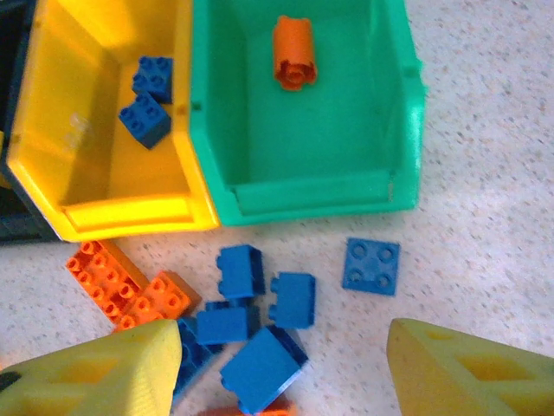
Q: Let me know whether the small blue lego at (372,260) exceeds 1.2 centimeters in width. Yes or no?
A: Yes.
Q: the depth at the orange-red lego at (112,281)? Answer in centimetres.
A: 23.5 centimeters.
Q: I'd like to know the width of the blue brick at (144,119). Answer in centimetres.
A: 3.4 centimeters.
